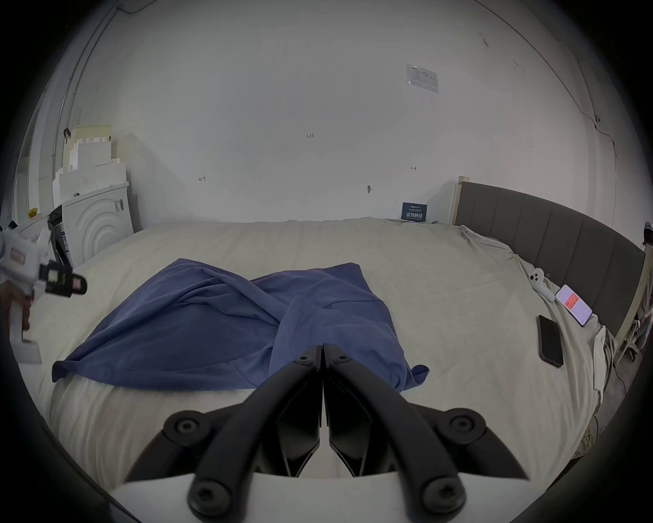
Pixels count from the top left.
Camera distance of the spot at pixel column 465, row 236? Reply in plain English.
Maybe 76.4 centimetres.
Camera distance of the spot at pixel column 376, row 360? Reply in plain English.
Maybe 19.9 centimetres.
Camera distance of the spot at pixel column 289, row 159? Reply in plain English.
Maybe 92.4 centimetres.
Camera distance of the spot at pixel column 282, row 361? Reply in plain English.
Maybe 20.6 centimetres.
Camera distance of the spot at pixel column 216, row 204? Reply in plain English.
Maybe 98.1 centimetres.
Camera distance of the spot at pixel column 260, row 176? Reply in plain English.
Maybe 94.6 centimetres.
